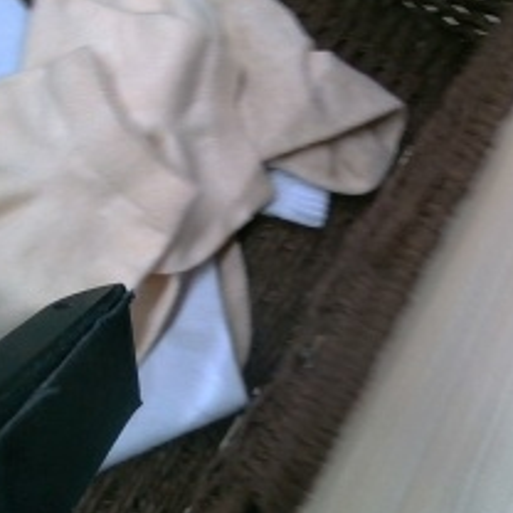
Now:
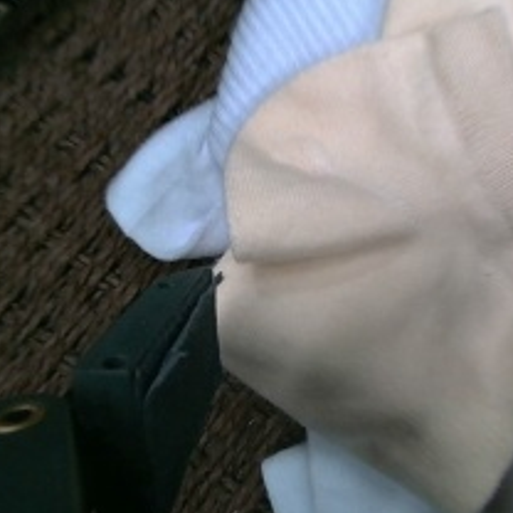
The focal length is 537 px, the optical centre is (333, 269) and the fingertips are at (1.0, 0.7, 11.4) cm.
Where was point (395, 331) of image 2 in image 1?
[32, 259]
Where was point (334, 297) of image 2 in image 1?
out of view
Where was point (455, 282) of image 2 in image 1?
[71, 221]
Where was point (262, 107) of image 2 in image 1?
out of view
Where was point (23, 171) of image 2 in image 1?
out of view
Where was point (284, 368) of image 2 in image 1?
out of view
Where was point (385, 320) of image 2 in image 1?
[22, 252]
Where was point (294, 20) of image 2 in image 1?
out of view
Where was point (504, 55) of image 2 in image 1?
[93, 74]
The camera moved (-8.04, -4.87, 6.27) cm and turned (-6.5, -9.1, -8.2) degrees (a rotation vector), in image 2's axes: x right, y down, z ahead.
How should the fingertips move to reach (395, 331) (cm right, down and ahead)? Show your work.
In image 1: (32, 259)
Lens distortion: small
Corrected for the turn = (32, 259) rotated by (6.5, 9.1, 8.2) degrees = (141, 166)
Parallax in x = 141 − 395 = -254 px
Pixels from centre = 141 − 333 = -192 px
Depth = (focal length × move right − pixels from centre × move ahead) ÷ parallax = (537 × (-8.04) − (-192) × 6.27) ÷ (-254) = (-4317.48 − (-1203.84)) ÷ (-254) = -3113.64 ÷ (-254) = 12.3 cm
Right of the camera = (x − centre x) × depth ÷ focal length = (395 − 333) × 12.3 ÷ 537 = 1.4 cm
Down from the camera = (y − centre y) × depth ÷ focal length = (331 − 269) × 12.3 ÷ 537 = 1.4 cm
Offset = (right, down, depth) − fingertips = (1.4, 1.4, 12.3) − (1.0, 0.7, 11.4) = (0.4, 0.7, 0.9) cm
Between the fingers? maybe
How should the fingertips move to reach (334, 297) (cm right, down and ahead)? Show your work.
In image 1: out of view, so can't triangulate
Depth by eye ≈ 12.0 cm
Right of the camera = (x − centre x) × depth ÷ focal length = (334 − 333) × 12.0 ÷ 537 = 0.0 cm
Down from the camera = (y − centre y) × depth ÷ focal length = (297 − 269) × 12.0 ÷ 537 = 0.6 cm
Offset = (right, down, depth) − fingertips = (0.0, 0.6, 12.0) − (1.0, 0.7, 11.4) = (-1.0, -0.1, 0.6) cm
Between the fingers? maybe
